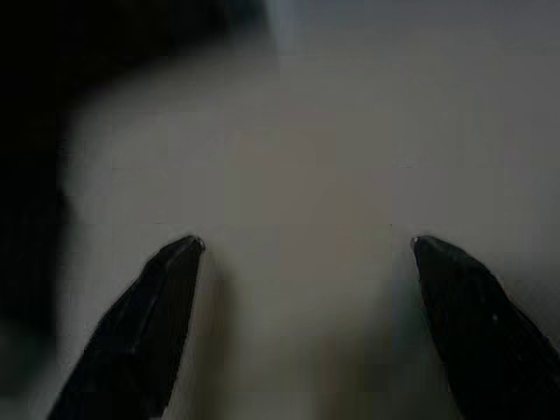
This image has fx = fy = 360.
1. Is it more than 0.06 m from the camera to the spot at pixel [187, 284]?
yes
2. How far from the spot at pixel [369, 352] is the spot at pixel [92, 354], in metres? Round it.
The spot at pixel [92, 354] and the spot at pixel [369, 352] are 0.07 m apart.
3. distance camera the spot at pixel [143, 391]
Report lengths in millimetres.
The spot at pixel [143, 391] appears at a camera distance of 69 mm.
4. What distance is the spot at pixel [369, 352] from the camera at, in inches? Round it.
The camera is separated from the spot at pixel [369, 352] by 4 in.
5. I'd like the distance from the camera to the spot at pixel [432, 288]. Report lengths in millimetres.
Relative to the camera, the spot at pixel [432, 288] sits at a depth of 92 mm.
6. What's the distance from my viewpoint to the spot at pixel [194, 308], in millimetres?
Relative to the camera, the spot at pixel [194, 308] sits at a depth of 108 mm.
